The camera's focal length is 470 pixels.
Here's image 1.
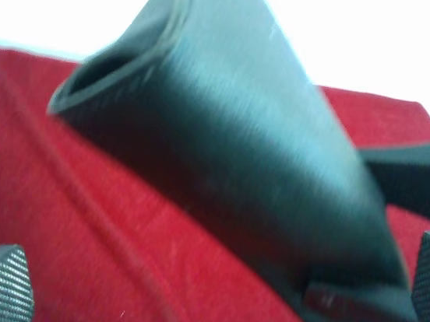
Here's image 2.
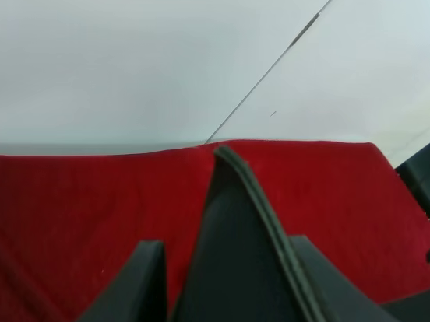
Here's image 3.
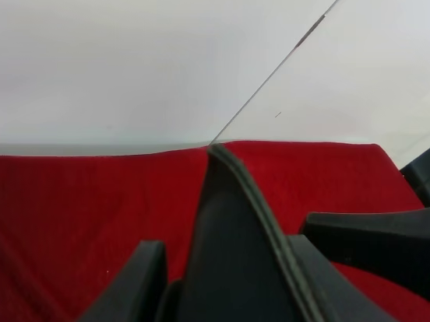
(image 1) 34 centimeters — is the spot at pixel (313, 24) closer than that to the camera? no
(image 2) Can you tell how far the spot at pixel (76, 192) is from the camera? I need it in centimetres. 43
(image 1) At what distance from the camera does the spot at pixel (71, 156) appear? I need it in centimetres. 39
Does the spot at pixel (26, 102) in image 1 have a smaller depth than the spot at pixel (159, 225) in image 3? yes
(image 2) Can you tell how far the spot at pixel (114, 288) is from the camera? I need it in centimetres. 10
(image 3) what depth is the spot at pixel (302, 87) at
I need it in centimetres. 54
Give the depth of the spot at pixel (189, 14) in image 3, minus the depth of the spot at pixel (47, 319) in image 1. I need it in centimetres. 6
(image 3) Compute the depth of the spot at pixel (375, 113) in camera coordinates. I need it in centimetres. 67
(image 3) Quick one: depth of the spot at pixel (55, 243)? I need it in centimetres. 39
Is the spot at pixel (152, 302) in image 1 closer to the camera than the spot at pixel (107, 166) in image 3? yes
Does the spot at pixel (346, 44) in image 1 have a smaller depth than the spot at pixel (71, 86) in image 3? no
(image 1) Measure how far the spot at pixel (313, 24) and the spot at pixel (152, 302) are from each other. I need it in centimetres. 33
